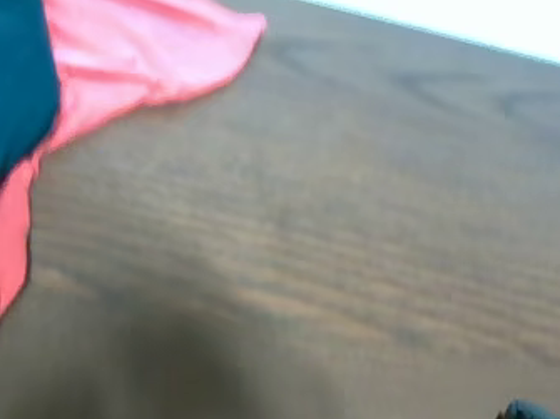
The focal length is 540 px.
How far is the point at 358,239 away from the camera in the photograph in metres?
0.34

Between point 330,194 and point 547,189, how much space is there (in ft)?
0.61

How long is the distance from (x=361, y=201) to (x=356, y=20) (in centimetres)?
22.7

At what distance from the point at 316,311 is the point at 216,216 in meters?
0.08

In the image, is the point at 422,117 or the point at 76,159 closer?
the point at 76,159

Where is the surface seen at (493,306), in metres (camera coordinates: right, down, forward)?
(0.129, 0.059, 0.336)

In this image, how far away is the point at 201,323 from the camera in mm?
270

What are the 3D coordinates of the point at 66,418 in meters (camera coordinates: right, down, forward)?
(-0.092, 0.090, 0.221)

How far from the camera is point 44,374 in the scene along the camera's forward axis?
0.756ft

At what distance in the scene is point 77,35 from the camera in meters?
0.37

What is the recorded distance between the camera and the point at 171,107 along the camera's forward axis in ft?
1.21

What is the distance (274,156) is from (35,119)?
0.495 ft

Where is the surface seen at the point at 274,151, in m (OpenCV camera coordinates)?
(-0.004, -0.039, 0.369)

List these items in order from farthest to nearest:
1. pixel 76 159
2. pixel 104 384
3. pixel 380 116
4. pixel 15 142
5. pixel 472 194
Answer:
pixel 380 116 > pixel 472 194 > pixel 76 159 > pixel 15 142 > pixel 104 384

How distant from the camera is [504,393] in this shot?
0.974ft

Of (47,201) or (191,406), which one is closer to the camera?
(191,406)

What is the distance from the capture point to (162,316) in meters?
0.27

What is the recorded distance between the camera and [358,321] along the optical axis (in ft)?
0.98

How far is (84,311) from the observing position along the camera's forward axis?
256 millimetres

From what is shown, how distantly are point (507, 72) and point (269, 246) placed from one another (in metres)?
0.34

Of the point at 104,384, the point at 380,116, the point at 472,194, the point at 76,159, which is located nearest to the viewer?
the point at 104,384

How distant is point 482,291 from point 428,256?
0.04 metres

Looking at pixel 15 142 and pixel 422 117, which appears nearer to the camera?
pixel 15 142
